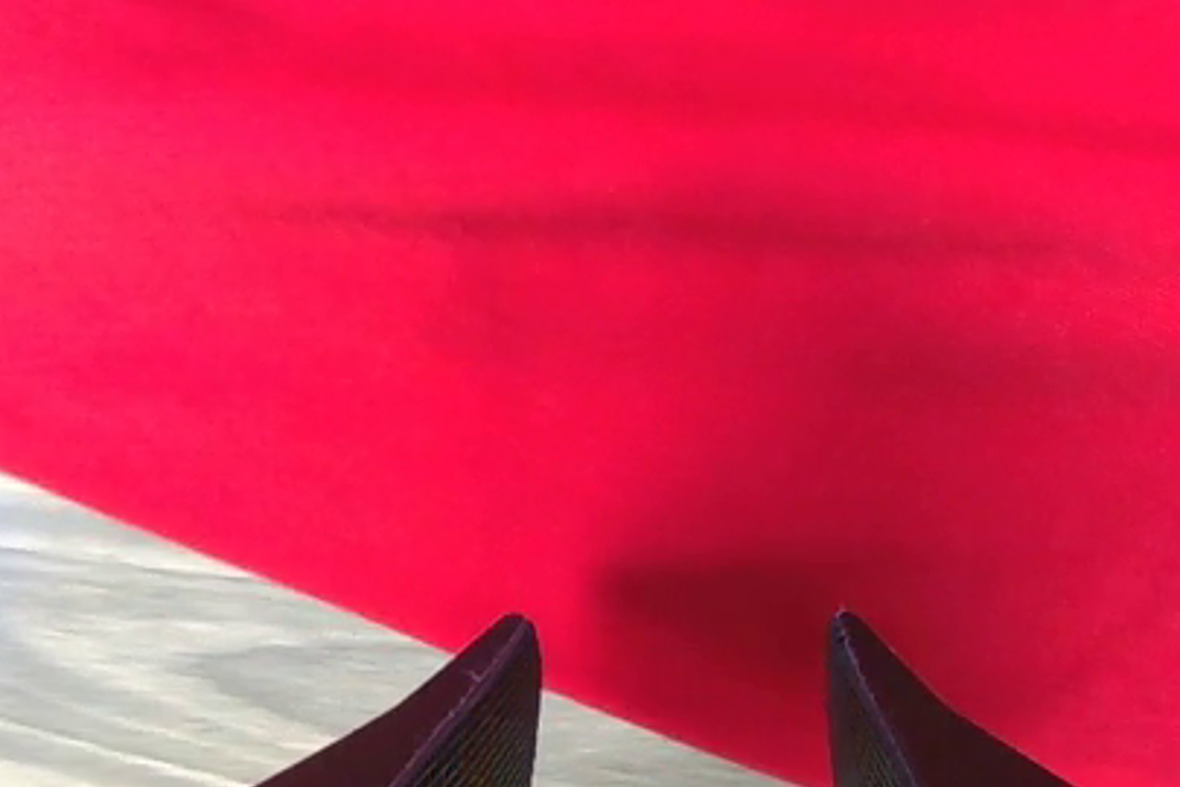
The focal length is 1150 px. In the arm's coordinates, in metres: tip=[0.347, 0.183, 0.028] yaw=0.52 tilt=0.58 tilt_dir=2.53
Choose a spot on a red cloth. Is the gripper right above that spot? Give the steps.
Red cloth: at (1047, 228)
Spot straight below the gripper: (703, 600)
Offset right in the image ≈ 0.041 m
Offset up in the image ≈ 0.052 m
Image right, in the arm's axes = (cos(yaw), sin(yaw)) = (cos(0.52), sin(0.52)) = (0.868, 0.497)
Image up, in the arm's axes = (-sin(yaw), cos(yaw)) = (-0.497, 0.868)
Move = offset right × image right + offset up × image up = 0.041 × (0.868, 0.497) + 0.052 × (-0.497, 0.868) = (0.010, 0.066) m
New position = tip + move = (0.347, 0.183) + (0.010, 0.066) = (0.357, 0.249) m
Distance to move = √(0.010² + 0.066²) = 0.067 m
Lined up (within 0.02 m)? 0.067 ≥ 0.02, so no
